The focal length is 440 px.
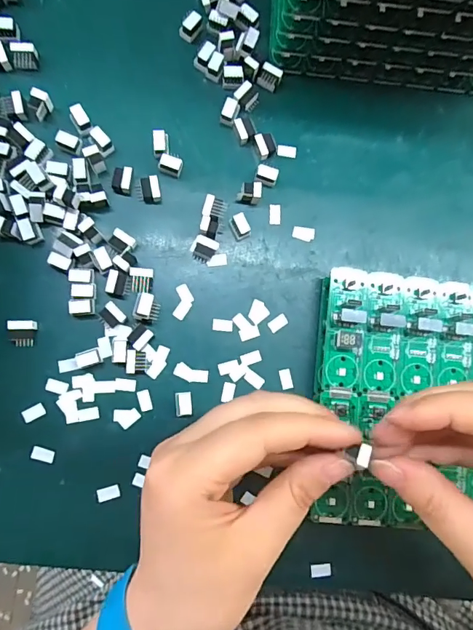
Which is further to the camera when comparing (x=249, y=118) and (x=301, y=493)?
(x=249, y=118)

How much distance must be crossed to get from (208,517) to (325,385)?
0.341 feet

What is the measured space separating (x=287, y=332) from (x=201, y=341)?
51 millimetres

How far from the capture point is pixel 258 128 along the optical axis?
0.873ft

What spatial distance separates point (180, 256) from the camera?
0.846 feet

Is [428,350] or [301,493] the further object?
[428,350]

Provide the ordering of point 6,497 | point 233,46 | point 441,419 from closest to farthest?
1. point 441,419
2. point 6,497
3. point 233,46

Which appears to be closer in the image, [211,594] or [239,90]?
[211,594]

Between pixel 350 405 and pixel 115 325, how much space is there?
13.8 cm

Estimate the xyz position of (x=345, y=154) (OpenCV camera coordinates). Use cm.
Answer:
(6.8, -10.0, 27.3)

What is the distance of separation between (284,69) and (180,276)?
14.4cm

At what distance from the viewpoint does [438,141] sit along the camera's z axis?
281mm

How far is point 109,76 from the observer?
265 mm

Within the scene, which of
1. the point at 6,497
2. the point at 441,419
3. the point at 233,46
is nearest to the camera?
the point at 441,419

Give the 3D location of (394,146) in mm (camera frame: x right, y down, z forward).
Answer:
(100, -106, 277)

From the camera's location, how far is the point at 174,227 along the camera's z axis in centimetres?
26.0

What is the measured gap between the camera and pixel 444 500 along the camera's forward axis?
0.550 feet

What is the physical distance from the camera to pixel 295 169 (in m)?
0.27

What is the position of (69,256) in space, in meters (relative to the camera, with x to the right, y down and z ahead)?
(-0.091, -0.032, 0.240)

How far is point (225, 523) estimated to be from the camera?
0.17 meters

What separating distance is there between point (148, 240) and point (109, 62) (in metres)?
0.11

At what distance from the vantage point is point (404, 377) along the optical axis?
0.25m

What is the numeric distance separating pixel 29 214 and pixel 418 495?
23.3 centimetres
